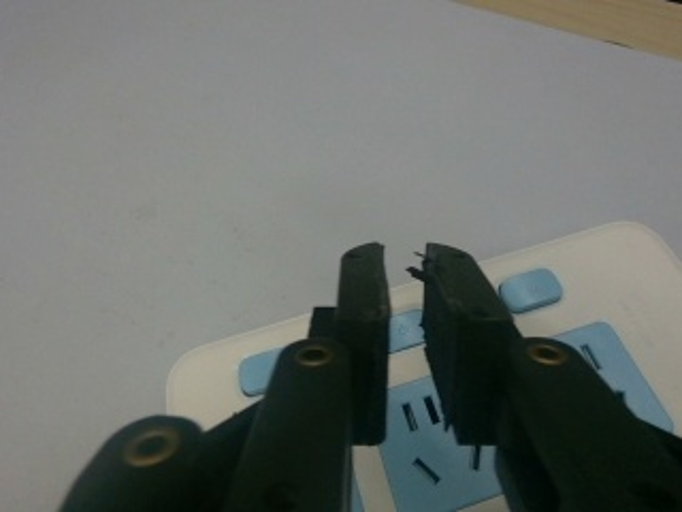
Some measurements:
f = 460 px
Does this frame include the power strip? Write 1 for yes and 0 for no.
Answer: 1
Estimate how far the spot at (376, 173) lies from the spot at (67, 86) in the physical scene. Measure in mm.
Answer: 205 millimeters.
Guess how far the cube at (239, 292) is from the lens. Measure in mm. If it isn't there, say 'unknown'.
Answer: unknown
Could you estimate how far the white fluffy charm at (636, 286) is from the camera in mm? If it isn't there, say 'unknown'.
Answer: unknown
